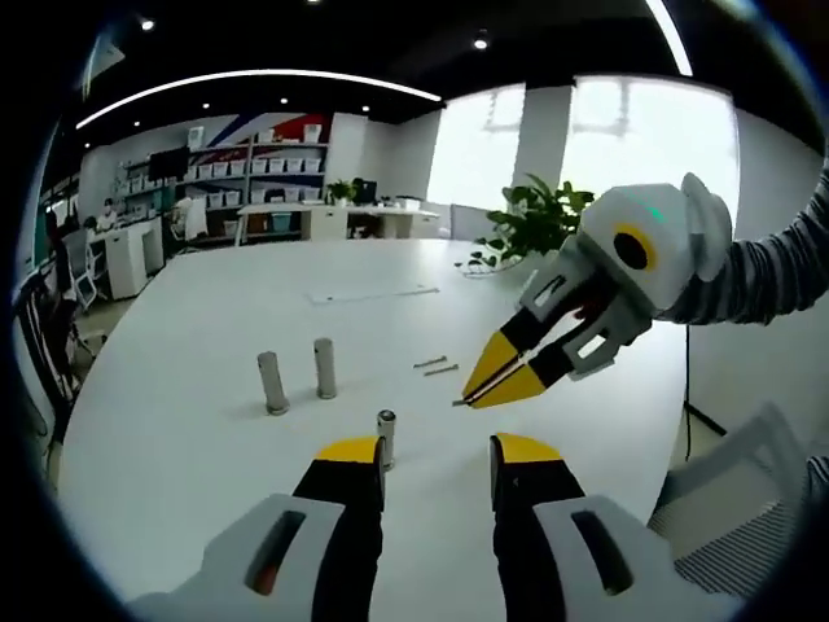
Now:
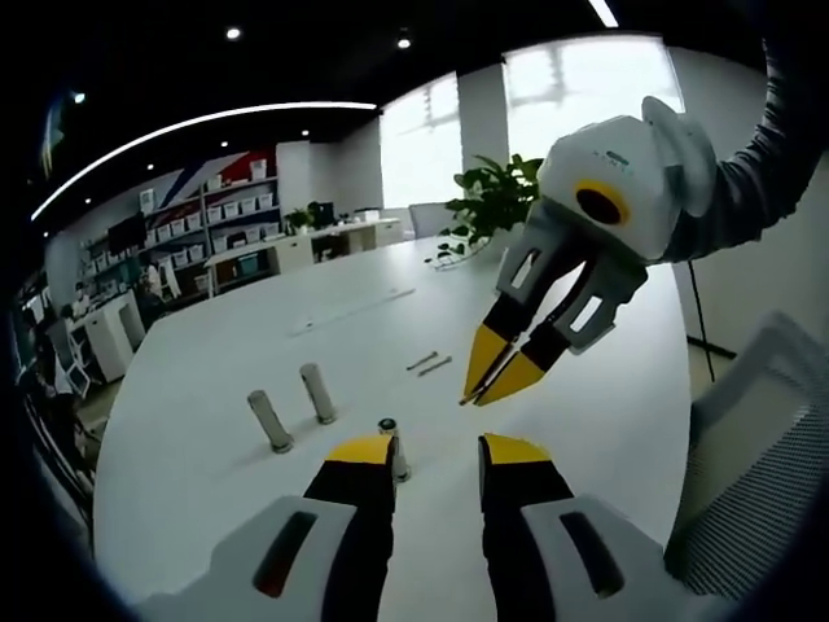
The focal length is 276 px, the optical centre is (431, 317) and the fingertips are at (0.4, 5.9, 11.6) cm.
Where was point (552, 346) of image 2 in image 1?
[557, 366]
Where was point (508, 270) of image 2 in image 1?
[533, 289]
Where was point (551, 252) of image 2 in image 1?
[575, 282]
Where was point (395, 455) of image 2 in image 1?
[383, 451]
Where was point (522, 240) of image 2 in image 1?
[552, 266]
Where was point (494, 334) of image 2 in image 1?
[507, 343]
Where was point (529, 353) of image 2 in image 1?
[535, 366]
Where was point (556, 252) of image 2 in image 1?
[579, 283]
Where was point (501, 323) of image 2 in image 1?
[516, 334]
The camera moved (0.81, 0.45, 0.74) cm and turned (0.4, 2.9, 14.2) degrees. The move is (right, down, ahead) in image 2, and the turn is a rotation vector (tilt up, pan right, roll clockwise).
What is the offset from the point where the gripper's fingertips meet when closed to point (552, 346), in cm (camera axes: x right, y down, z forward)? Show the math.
In image 1: (557, 366)
Lens distortion: small
Without the rotation = (557, 366) rotated by (-0.4, -2.9, -14.2) degrees = (549, 337)
Parallax in y = 337 - 346 = -9 px, too small to triangulate
Estimated depth: about 14.5 cm
Right of the camera: about 6.8 cm
Down from the camera: about 1.7 cm
From the fingertips = (right, down, depth) - fingertips = (6.8, 1.7, 14.5) - (0.4, 5.9, 11.6) = (6.4, -4.2, 2.9) cm
Is that point where the fingertips would close? no
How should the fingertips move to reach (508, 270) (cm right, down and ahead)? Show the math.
In image 1: (533, 289)
Lens distortion: small
Without the rotation = (533, 289) rotated by (-0.4, -2.9, -14.2) degrees = (508, 269)
Parallax in y = 269 - 270 = -1 px, too small to triangulate
Estimated depth: about 16.0 cm
Right of the camera: about 4.6 cm
Down from the camera: about -2.8 cm
From the fingertips = (right, down, depth) - fingertips = (4.6, -2.8, 16.0) - (0.4, 5.9, 11.6) = (4.2, -8.7, 4.4) cm
Is that point where the fingertips would close? no
